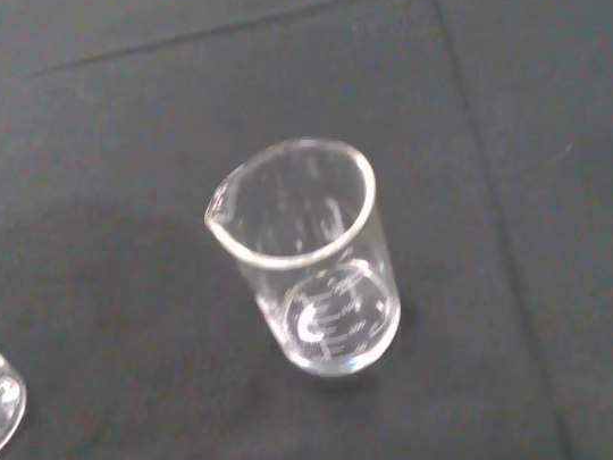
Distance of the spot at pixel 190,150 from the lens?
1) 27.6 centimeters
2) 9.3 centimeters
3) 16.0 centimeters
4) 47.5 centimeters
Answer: 4
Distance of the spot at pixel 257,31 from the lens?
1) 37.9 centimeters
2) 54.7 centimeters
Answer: 2
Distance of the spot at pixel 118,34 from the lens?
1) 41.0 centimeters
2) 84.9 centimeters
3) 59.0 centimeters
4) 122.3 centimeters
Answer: 3
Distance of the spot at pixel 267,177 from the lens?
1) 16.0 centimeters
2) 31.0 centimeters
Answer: 2
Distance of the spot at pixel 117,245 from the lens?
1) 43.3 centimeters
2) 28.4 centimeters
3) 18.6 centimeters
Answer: 1
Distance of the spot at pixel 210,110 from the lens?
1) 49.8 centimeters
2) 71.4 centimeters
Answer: 1
